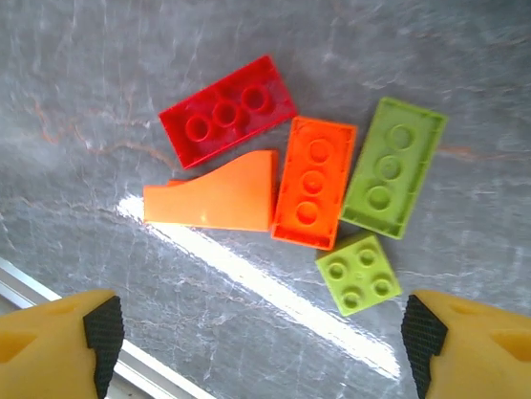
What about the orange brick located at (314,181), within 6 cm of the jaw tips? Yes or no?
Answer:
No
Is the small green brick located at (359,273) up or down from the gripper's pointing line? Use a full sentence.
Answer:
In the tool frame, the vertical direction toward the small green brick located at (359,273) is down.
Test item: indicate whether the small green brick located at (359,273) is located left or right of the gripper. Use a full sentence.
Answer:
Relative to the gripper, the small green brick located at (359,273) is on the right.
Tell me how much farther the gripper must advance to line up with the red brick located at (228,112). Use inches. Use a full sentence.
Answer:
Depth-wise, along the approach, the red brick located at (228,112) lies in front of the fingers by 4.5 in.
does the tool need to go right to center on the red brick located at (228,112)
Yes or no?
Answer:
No
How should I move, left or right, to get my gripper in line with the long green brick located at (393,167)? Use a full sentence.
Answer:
To grasp the long green brick located at (393,167), the jaws have to slide right.
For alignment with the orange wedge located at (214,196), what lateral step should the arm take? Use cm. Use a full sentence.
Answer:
I need to move sideways to line up with the orange wedge located at (214,196), and the move is 2.3 cm left.
